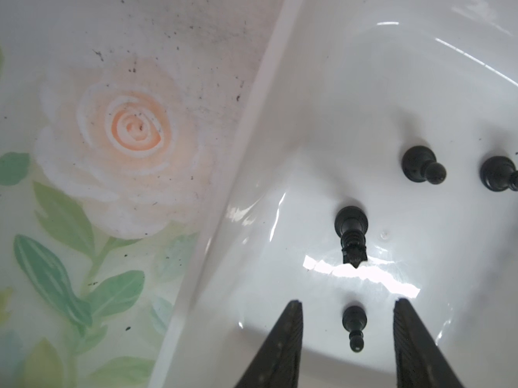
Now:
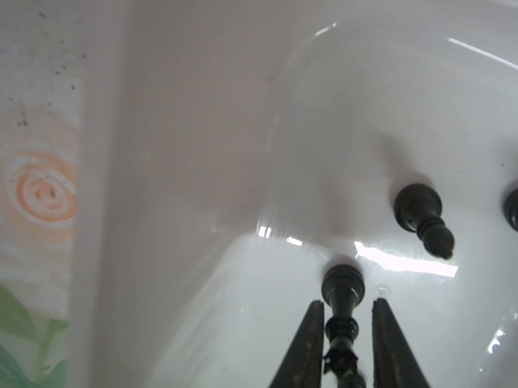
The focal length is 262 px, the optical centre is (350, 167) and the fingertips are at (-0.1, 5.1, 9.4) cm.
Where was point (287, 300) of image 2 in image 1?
[305, 233]
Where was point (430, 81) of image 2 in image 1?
[433, 72]
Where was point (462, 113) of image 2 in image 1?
[454, 98]
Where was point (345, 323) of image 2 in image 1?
[356, 234]
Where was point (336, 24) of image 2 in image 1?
[379, 23]
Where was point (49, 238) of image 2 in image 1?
[128, 164]
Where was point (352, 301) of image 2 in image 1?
[360, 225]
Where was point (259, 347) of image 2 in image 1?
[279, 276]
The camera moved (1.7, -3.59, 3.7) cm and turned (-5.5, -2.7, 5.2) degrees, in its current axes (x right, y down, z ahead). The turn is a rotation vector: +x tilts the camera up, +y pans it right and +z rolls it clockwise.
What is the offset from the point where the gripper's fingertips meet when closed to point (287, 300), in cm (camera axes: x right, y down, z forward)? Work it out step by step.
In image 1: (305, 233)
Lens distortion: small
Without the rotation = (305, 233) rotated by (5.5, 2.7, -5.2) degrees = (323, 210)
Parallax in y = 210 - 300 = -90 px
Pixels from centre = 210 - 167 = 43 px
Depth = (focal length * move down - pixels from centre * move ahead) / parallax = (262 * (-3.59) - 43 * 3.7) / (-90) = (-940.58 - 159.1) / (-90) = -1099.68 / (-90) = 12.2 cm
Right of the camera ≈ -2.9 cm
Down from the camera ≈ 5.8 cm
Offset = (right, down, depth) - fingertips = (-2.9, 5.8, 12.2) - (-0.1, 5.1, 9.4) = (-2.8, 0.7, 2.8) cm
Between the fingers? no
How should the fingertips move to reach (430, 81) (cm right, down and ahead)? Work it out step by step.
In image 1: (433, 72)
Lens distortion: small, but non-square pixels can throw off triangulation
Depth by eye ≈ 9.9 cm
Right of the camera ≈ 3.0 cm
Down from the camera ≈ -3.0 cm
Offset = (right, down, depth) - fingertips = (3.0, -3.0, 9.9) - (-0.1, 5.1, 9.4) = (3.1, -8.1, 0.5) cm
Between the fingers? no
